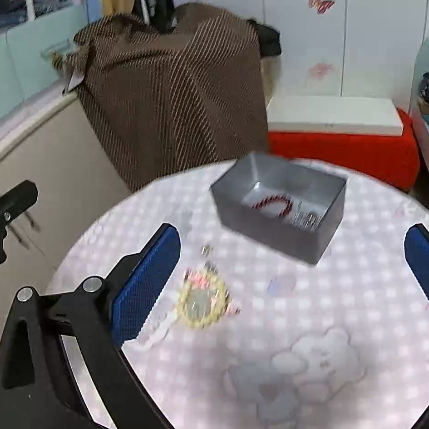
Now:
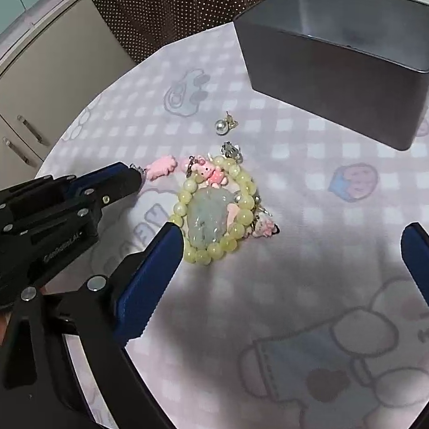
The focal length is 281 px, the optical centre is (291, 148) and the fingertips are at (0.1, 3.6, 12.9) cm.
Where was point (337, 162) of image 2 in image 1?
[273, 274]
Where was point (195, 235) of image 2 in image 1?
[192, 313]
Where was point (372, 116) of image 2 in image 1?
[291, 249]
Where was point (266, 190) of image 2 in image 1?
[232, 289]
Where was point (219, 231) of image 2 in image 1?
[206, 311]
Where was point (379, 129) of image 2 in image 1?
[296, 255]
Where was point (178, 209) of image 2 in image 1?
[181, 300]
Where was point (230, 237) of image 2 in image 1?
[212, 314]
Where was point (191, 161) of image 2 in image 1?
[187, 272]
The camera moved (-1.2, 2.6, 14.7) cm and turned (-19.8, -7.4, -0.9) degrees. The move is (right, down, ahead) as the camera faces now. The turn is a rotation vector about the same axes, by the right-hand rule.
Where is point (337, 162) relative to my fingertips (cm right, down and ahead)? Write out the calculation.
In image 1: (273, 274)
Lens distortion: too large to triangulate
Depth by eye: about 18.7 cm
Right of the camera = (x - centre x) * depth / focal length = (337 - 291) * 18.7 / 281 = 3.1 cm
Down from the camera = (y - centre y) * depth / focal length = (162 - 148) * 18.7 / 281 = 0.9 cm
Offset = (right, down, depth) - fingertips = (3.1, 0.9, 18.7) - (0.1, 3.6, 12.9) = (3.0, -2.7, 5.8) cm
If I closed now, would that point be between the fingertips? no
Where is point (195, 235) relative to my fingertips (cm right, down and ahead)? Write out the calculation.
In image 1: (192, 313)
Lens distortion: too large to triangulate
Depth by eye: about 15.9 cm
Right of the camera: about -5.9 cm
Down from the camera: about 5.3 cm
Offset = (right, down, depth) - fingertips = (-5.9, 5.3, 15.9) - (0.1, 3.6, 12.9) = (-6.0, 1.7, 3.0) cm
If I closed now, would that point be between the fingertips? no
